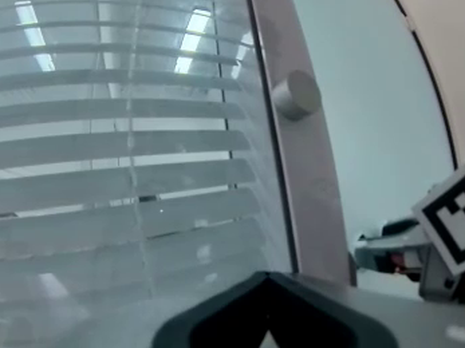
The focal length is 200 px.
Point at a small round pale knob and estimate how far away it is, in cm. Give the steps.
Position in the image: (294, 98)
Edge pixels: (286, 76), (305, 115)
Span in the image = √((305 - 286)² + (115 - 76)²) = 43 px
Real span ≈ 2.8 cm
Depth = focal length · real span / span in the image = 200 · 2.8 / 43 = 13.0 cm
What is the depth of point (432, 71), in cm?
59.5
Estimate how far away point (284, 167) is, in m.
0.126
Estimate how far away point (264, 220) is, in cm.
12.8
